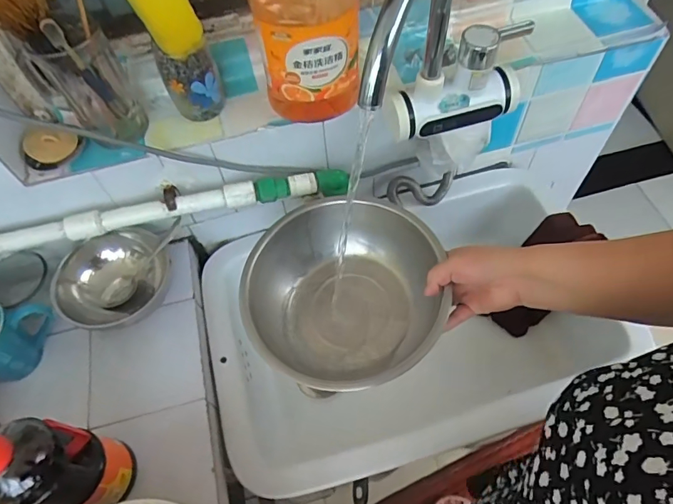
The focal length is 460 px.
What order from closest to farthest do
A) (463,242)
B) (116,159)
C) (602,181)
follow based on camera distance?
(116,159), (463,242), (602,181)

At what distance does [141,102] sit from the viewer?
0.616 metres

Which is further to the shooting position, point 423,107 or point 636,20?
point 636,20

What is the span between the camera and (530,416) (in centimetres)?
59.3

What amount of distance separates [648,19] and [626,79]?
11.8cm

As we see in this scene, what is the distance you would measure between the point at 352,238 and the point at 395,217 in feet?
0.248

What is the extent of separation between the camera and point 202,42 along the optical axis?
1.837 ft

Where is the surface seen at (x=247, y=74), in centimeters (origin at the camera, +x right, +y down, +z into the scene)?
(-12.4, -25.0, 65.3)

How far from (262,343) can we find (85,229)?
0.995ft

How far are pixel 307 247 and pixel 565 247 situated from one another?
0.306m

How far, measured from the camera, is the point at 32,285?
0.691m

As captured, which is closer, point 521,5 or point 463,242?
point 521,5

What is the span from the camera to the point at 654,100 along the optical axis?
1433 mm

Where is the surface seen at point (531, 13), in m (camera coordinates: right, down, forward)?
(0.292, -0.358, 0.692)

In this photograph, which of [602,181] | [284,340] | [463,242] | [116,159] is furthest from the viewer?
[602,181]

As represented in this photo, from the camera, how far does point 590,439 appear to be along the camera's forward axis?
0.268 m

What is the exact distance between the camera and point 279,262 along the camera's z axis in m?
0.605

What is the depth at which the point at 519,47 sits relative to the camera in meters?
0.646

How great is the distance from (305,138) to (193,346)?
1.080 feet

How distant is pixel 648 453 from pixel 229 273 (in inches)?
24.71

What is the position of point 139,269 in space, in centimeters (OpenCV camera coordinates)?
(-28.5, 2.5, 67.9)

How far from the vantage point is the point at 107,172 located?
60.2 cm

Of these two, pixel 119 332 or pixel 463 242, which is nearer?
pixel 119 332
